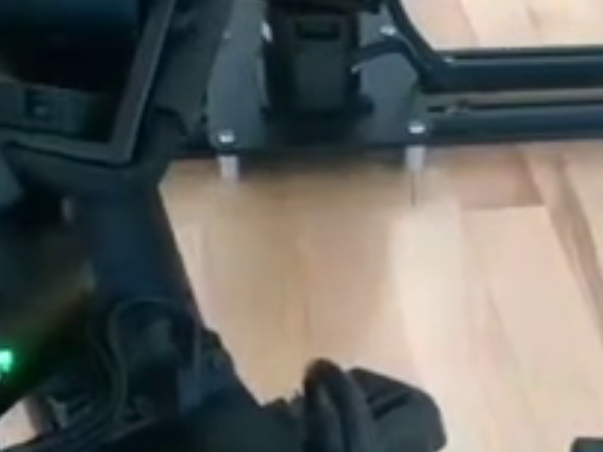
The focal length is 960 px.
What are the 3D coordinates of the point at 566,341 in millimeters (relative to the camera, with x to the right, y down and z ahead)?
(136, 59, 482)

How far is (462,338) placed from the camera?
484 mm

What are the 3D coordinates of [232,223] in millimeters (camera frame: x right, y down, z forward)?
(-37, 0, 552)

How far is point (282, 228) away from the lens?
1.798 ft

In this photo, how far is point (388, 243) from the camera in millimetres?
539

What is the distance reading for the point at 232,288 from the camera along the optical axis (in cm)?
51.1

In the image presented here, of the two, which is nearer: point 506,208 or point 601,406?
point 601,406

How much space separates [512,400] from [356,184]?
180mm

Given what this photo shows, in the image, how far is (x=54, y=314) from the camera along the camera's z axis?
0.720 ft

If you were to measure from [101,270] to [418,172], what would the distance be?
379 mm

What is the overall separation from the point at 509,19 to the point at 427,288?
30.2 cm

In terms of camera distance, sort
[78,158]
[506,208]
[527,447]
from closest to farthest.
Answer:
[78,158]
[527,447]
[506,208]

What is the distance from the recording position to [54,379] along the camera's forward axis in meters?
0.224

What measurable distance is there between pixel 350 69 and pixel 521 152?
0.124 meters

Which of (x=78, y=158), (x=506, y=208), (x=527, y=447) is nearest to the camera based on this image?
(x=78, y=158)

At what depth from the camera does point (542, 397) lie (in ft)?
1.482

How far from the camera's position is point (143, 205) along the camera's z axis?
233 mm

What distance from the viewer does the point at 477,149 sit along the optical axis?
24.04 inches

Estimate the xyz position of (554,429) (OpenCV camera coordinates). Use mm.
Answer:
(119, 96, 437)

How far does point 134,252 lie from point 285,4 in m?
0.320

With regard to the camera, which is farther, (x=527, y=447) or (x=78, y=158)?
(x=527, y=447)

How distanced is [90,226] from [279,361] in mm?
253
